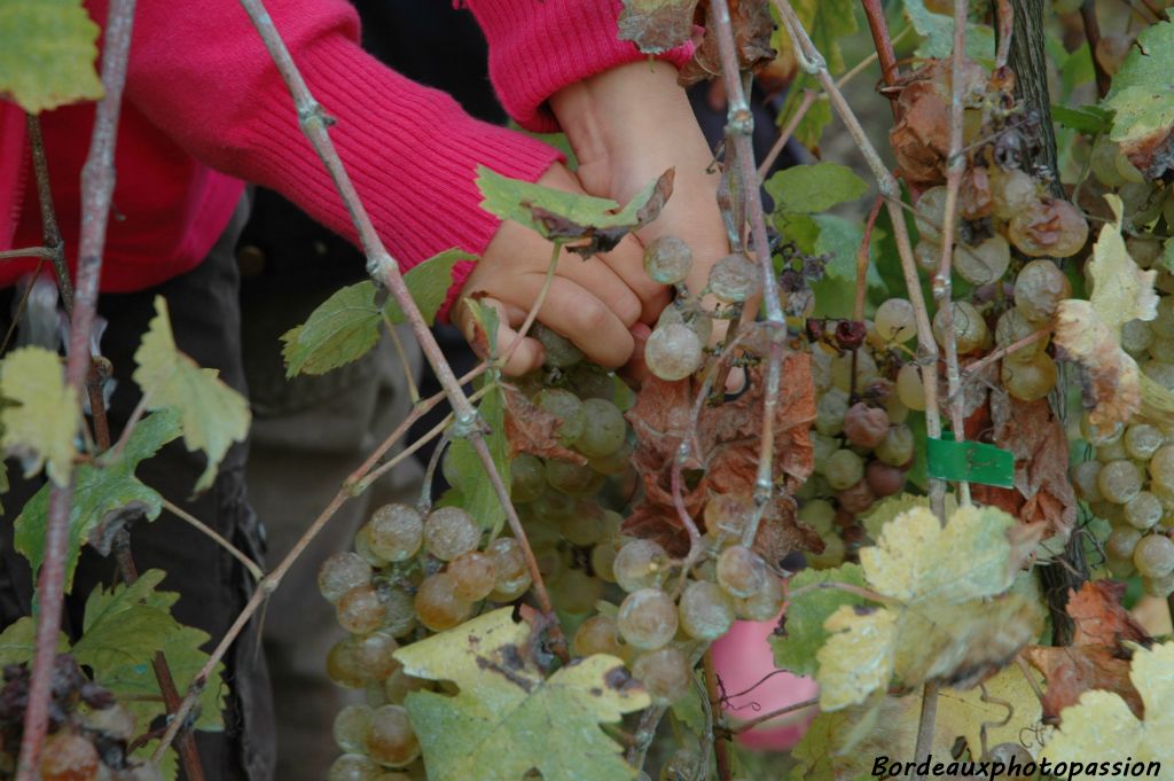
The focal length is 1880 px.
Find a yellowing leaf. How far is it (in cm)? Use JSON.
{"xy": [190, 395], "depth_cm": 55.4}
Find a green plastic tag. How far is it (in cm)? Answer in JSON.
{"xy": [970, 461], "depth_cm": 66.9}
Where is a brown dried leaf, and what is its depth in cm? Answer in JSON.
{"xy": [722, 455], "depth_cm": 69.0}
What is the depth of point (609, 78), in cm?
81.3
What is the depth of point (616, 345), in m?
0.78
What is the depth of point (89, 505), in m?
0.66
